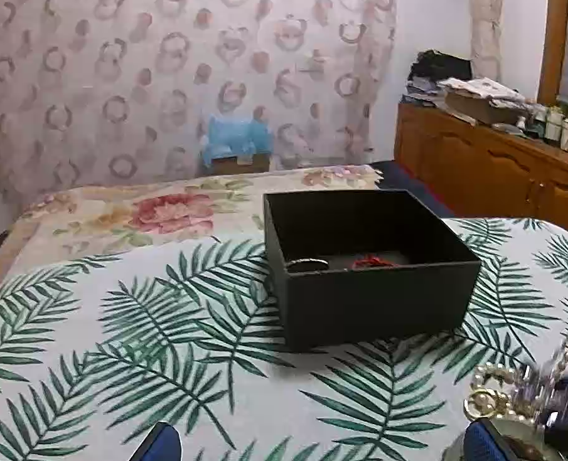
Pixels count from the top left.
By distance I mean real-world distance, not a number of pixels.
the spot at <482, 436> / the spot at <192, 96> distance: 83.4 inches
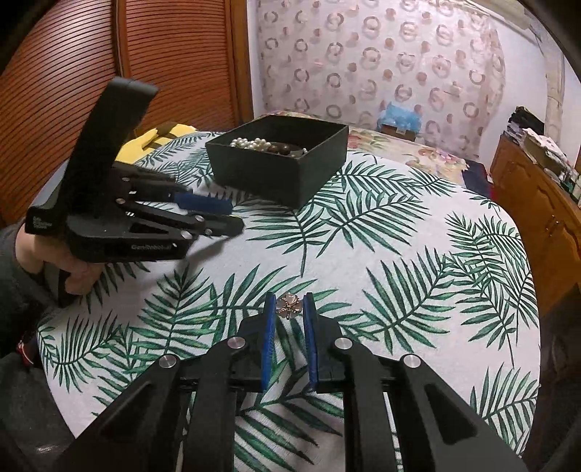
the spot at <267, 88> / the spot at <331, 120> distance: 29.7 inches
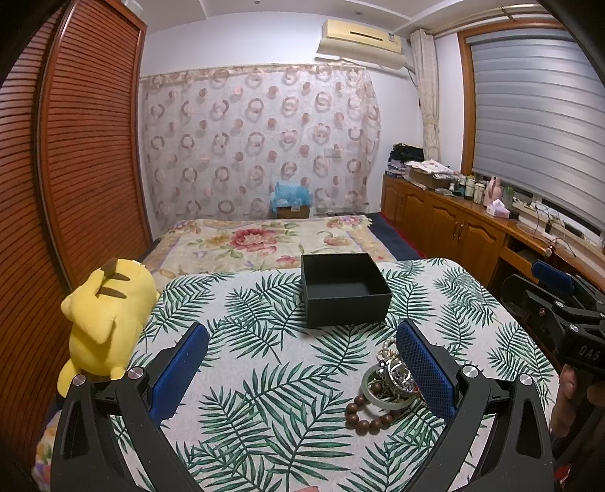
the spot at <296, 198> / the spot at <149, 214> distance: 59.3 inches
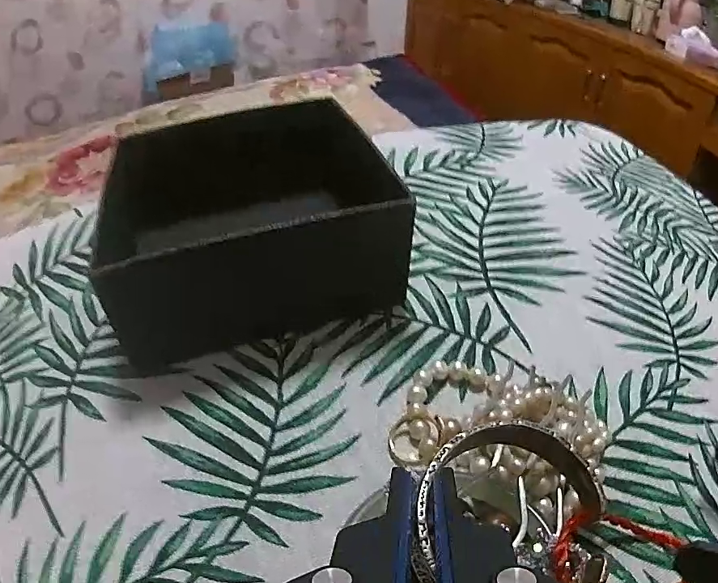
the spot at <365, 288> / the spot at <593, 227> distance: 6.5 inches
